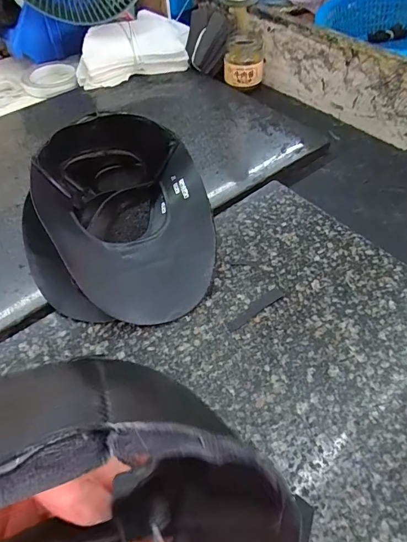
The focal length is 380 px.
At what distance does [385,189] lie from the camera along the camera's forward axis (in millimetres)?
455

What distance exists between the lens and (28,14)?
0.627 meters

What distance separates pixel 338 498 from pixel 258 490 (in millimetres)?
132

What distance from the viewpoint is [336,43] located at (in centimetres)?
50.7

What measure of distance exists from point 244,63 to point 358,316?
17.34 inches

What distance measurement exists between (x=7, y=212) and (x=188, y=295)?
0.246 m

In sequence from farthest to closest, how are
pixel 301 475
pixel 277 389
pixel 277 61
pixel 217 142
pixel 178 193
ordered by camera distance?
pixel 277 61, pixel 217 142, pixel 178 193, pixel 277 389, pixel 301 475

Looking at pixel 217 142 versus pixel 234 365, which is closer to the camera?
pixel 234 365

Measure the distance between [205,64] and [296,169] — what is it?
0.278 metres

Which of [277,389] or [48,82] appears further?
[48,82]

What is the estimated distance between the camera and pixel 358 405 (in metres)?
0.278

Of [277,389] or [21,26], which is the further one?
[21,26]

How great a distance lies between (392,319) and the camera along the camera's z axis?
12.67 inches

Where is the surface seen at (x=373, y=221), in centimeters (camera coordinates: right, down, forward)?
(18.7, -5.5, 42.3)

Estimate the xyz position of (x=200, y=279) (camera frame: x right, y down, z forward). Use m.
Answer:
(-0.003, 0.008, 0.349)

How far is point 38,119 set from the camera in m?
0.589

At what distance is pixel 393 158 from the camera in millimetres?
492

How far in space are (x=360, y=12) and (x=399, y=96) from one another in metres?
1.223

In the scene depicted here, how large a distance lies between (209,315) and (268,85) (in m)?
0.463

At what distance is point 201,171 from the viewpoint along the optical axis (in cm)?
46.5

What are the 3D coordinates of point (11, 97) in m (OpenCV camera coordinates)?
(-0.332, -0.302, 0.667)

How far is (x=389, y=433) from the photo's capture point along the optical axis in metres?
0.265

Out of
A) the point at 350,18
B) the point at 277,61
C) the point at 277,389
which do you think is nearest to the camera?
the point at 277,389
